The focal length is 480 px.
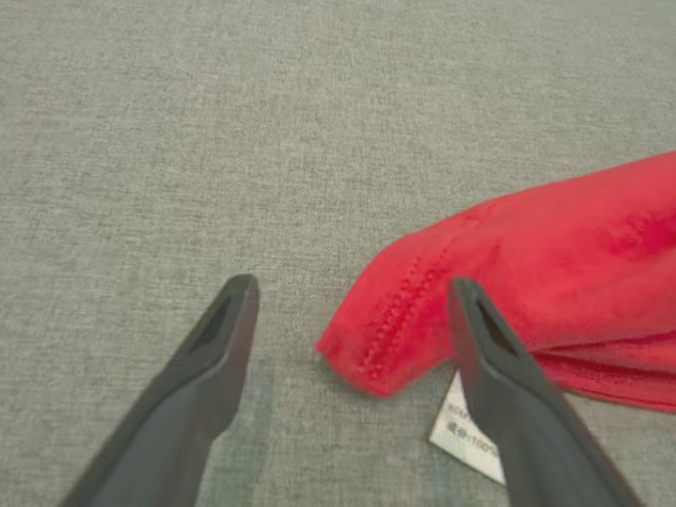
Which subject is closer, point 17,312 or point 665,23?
point 17,312

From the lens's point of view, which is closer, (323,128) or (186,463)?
(186,463)

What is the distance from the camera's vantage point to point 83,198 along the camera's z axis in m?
0.16

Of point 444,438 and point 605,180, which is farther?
point 605,180

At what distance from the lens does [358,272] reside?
152 millimetres

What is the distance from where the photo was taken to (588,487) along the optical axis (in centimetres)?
6.1

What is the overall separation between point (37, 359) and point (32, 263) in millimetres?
32

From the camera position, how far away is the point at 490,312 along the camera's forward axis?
0.305 ft

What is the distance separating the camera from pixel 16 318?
13.3 cm

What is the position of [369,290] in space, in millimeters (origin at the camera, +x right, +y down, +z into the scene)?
(8, 10, 125)

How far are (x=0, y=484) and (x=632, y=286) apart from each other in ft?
0.55

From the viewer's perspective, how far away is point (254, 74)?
199 millimetres

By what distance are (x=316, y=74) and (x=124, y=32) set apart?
3.43 inches

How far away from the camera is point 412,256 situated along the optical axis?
0.13 metres

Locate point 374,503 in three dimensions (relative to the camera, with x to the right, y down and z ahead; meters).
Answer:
(0.009, 0.063, 0.118)

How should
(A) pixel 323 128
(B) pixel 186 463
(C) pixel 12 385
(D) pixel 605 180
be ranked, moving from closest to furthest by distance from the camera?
(B) pixel 186 463, (C) pixel 12 385, (D) pixel 605 180, (A) pixel 323 128

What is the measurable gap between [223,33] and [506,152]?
13.4 cm

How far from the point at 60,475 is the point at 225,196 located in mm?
93

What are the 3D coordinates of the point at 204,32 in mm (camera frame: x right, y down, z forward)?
(-59, -98, 213)

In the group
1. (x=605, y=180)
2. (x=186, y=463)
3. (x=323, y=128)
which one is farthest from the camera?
(x=323, y=128)

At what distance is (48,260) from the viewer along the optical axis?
5.66 inches

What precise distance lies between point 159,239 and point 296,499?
0.286 ft

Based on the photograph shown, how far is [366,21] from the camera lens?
23.3 centimetres
